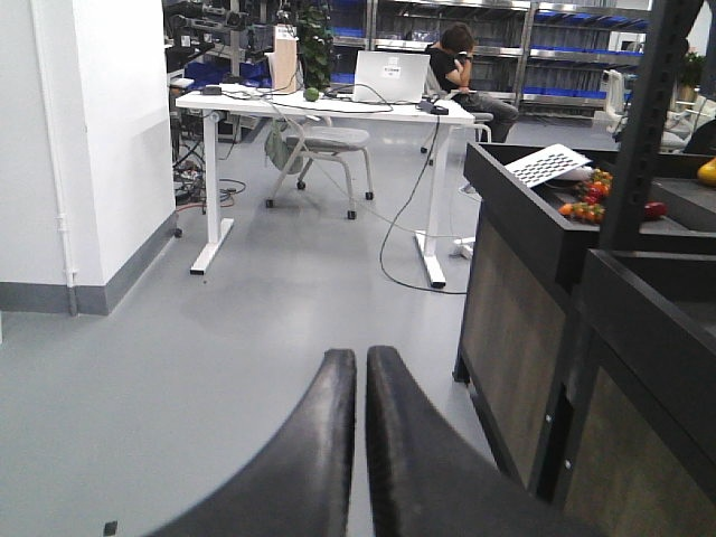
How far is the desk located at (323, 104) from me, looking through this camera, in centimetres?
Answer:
Around 234.6 cm.
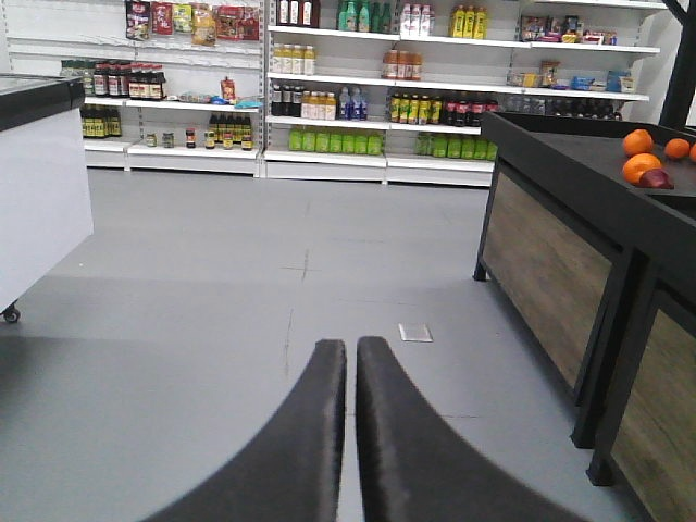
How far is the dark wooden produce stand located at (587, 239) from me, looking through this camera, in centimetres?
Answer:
Around 146.2 cm.
